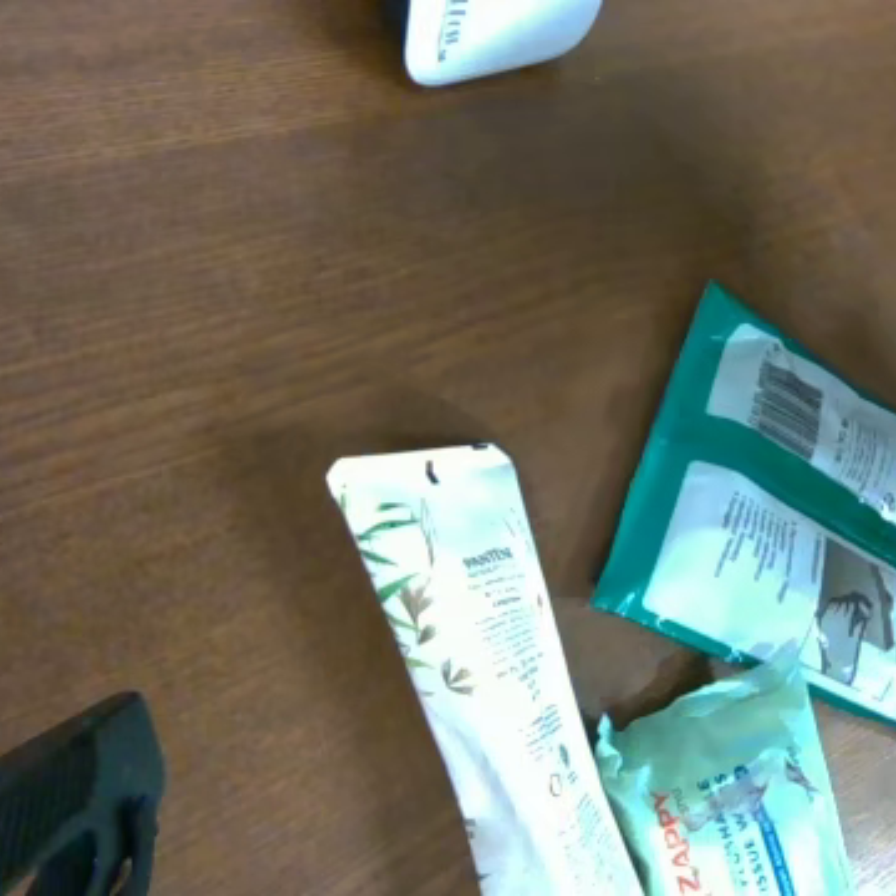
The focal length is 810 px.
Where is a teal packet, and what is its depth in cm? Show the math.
Pixel: (713, 767)
Edge pixels: (620, 825), (828, 773)
Span in the image = √((828 − 620)² + (825 − 773)²) = 214 px
Real span ≈ 6.8 cm
Distance = focal length × real span ÷ span in the image = 810 × 6.8 ÷ 214 = 25.7 cm
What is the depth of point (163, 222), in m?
0.270
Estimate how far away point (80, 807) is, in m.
0.080
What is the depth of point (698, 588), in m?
0.290
